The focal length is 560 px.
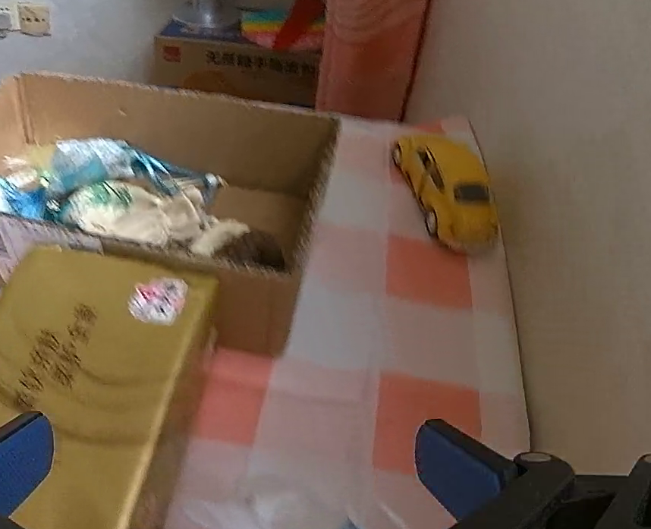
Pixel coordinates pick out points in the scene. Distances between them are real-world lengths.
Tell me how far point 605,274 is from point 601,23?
137 mm

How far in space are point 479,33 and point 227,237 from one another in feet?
1.174

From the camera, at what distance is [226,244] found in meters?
0.314

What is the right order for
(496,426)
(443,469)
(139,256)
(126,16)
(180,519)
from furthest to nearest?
(126,16)
(496,426)
(139,256)
(180,519)
(443,469)

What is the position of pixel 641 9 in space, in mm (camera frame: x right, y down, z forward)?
(156, -120, 220)

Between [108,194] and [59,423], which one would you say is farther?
[108,194]

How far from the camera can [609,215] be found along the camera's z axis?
9.70 inches

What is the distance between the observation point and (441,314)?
0.327m

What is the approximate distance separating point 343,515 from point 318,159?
210 mm

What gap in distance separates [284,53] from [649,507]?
3.328 ft

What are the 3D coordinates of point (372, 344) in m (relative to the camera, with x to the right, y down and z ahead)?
(0.026, 0.043, 0.304)

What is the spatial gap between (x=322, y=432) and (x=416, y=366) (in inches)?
2.62

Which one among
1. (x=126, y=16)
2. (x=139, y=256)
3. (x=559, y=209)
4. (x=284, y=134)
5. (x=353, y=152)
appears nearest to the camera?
(x=139, y=256)

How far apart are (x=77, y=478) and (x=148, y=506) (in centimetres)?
2.7

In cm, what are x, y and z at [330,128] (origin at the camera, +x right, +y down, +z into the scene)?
(0.4, -8.1, 33.4)

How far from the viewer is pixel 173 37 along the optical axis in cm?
99.4

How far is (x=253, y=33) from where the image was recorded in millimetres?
1020

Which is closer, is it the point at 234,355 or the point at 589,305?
the point at 589,305

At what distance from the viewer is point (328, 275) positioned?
13.25 inches

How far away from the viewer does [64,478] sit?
0.543 ft

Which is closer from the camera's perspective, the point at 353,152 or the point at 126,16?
the point at 353,152

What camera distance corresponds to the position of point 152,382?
0.199 metres

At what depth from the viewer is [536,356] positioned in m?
0.298
